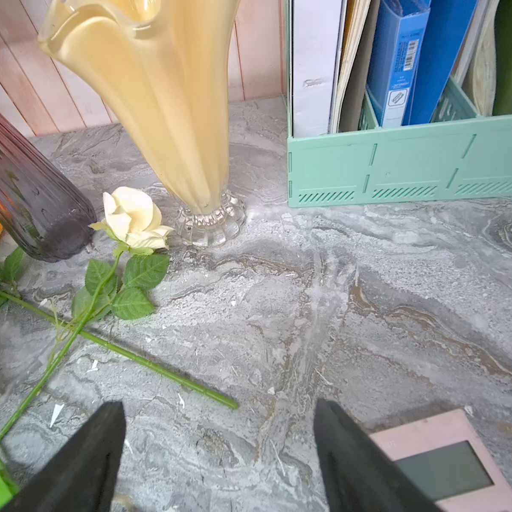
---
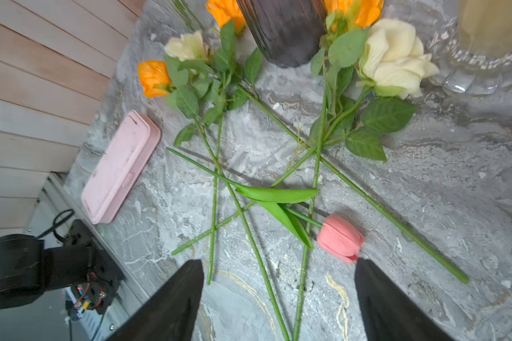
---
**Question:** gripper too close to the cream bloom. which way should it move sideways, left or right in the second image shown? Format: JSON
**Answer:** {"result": "left"}

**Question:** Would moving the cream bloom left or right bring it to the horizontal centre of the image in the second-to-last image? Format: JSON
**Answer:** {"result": "right"}

